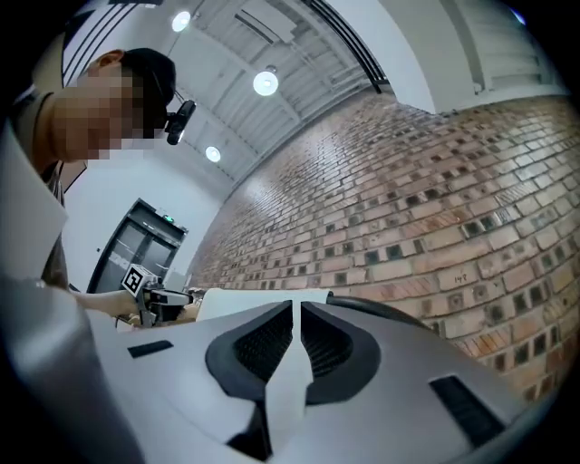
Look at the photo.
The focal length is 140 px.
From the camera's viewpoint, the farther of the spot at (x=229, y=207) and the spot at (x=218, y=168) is the spot at (x=218, y=168).
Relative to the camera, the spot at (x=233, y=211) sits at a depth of 2.5 meters.
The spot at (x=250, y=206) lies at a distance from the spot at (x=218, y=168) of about 4.9 meters.
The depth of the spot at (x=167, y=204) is 3.5 meters.
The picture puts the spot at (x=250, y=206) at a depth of 1.8 meters.
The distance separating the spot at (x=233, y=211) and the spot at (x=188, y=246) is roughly 2.6 meters.
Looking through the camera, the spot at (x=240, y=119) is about 3.5 meters away.
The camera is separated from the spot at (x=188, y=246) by 3.7 meters.
